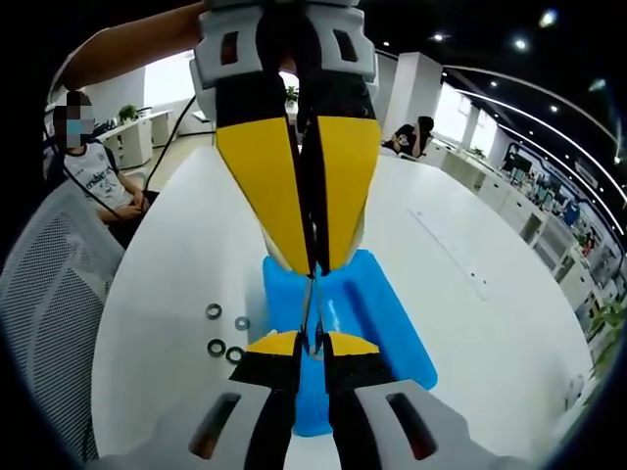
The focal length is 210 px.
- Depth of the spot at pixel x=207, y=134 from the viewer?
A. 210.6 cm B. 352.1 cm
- B
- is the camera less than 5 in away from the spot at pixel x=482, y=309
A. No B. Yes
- A
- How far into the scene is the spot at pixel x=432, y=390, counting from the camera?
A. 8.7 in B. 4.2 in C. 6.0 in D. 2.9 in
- C
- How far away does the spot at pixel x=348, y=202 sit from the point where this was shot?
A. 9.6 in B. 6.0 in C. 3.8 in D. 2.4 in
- D
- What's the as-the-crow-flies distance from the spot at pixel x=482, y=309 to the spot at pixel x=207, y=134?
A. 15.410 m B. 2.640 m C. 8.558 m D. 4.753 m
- D
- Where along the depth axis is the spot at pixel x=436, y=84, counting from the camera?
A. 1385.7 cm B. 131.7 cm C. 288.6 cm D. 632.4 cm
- C
